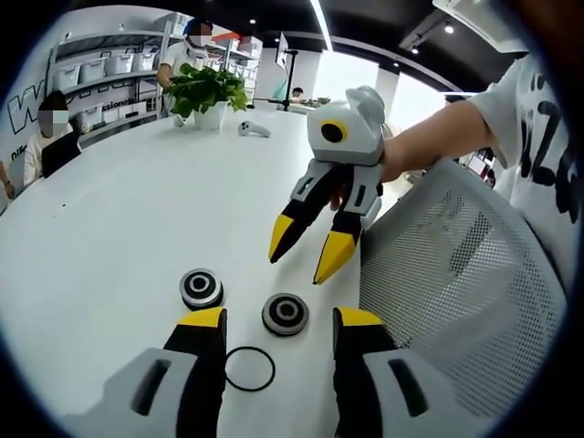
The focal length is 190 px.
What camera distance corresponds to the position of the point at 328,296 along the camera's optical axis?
0.20 metres

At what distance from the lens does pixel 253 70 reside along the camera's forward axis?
3290 mm

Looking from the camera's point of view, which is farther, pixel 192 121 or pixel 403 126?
pixel 403 126

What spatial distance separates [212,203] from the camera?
297 mm

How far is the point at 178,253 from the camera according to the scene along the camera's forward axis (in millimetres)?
205

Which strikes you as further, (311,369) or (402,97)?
(402,97)

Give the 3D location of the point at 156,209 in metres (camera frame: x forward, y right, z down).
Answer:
(0.259, -0.212, -0.020)

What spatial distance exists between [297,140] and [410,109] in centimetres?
508.4

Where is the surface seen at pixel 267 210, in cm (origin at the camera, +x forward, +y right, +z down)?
(30.6, -3.3, -1.8)

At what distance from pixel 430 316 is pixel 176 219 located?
34.2cm

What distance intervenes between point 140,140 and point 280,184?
0.63 m

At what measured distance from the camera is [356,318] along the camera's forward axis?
9.4 centimetres

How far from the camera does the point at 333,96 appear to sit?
13.686 feet

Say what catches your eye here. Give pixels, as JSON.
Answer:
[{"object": "loose black rubber ring", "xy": [249, 369]}]

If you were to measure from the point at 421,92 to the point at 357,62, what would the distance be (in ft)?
6.19

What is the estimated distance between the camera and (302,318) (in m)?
0.16

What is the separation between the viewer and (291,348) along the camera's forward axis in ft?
0.48

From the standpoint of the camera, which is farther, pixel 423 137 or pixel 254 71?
pixel 254 71
